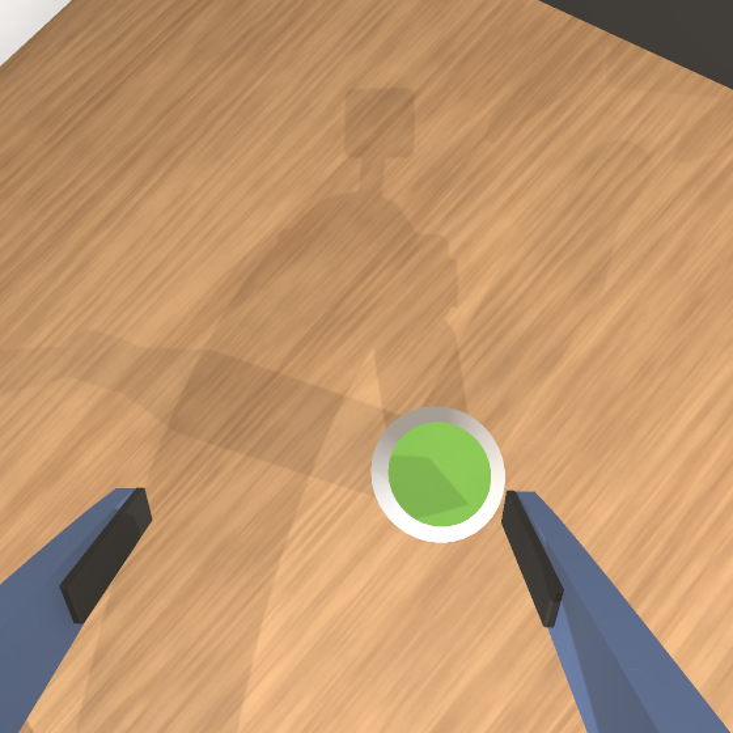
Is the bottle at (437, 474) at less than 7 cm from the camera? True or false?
False.
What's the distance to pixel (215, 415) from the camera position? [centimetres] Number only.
29.4
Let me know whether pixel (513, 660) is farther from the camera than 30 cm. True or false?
False.
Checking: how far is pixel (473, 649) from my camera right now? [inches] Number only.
9.3
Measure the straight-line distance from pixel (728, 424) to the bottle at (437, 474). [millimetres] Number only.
229
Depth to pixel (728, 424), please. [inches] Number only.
9.6
